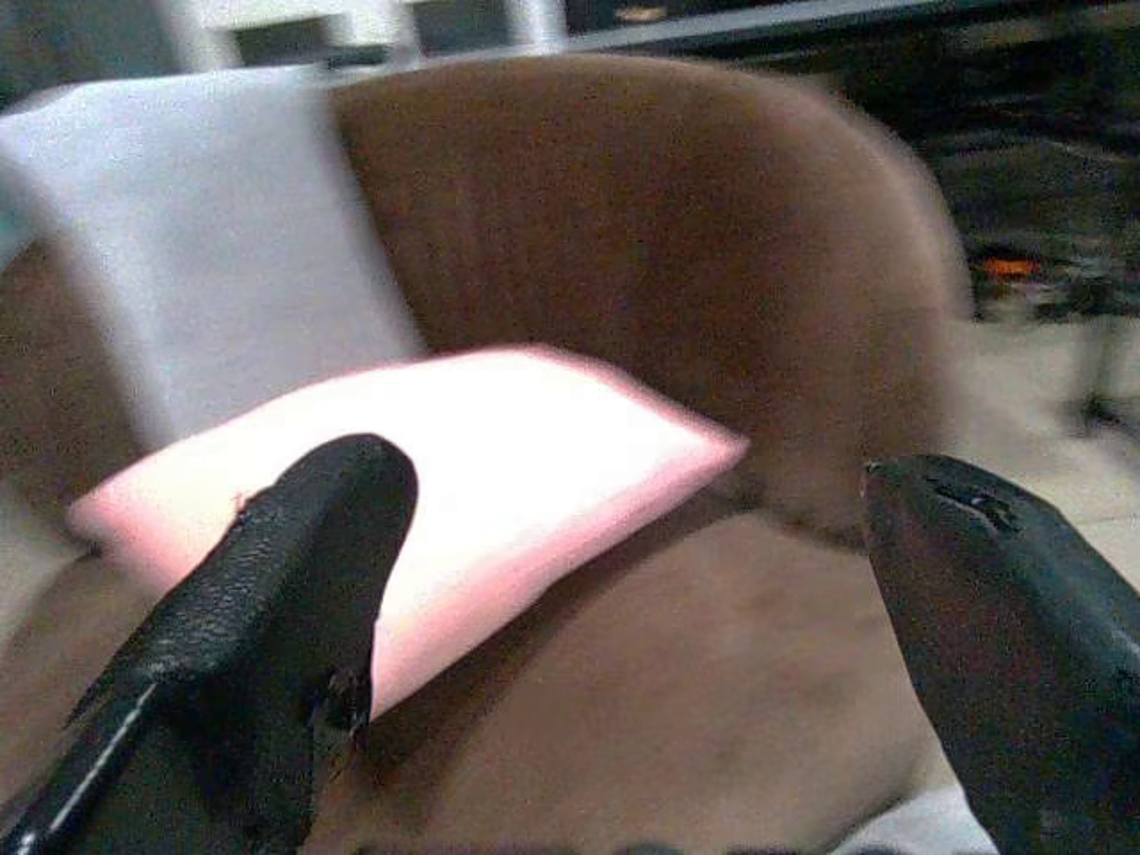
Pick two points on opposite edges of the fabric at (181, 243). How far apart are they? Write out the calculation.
True size ≈ 25.8 cm
Opposite edges: (74, 284), (349, 180)
Apparent size = √((349 - 74)² + (284 - 180)²) = 294 px
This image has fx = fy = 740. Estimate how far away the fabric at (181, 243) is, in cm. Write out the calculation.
Depth = focal length × true size / apparent size = 740 × 25.8 / 294 = 64.9 cm
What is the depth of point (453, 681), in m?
0.474
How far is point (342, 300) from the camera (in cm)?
67.0
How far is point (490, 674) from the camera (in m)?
0.477
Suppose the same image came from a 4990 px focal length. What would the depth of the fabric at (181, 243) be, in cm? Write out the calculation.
Depth = focal length × true size / apparent size = 4990 × 25.8 / 294 = 437.9 cm
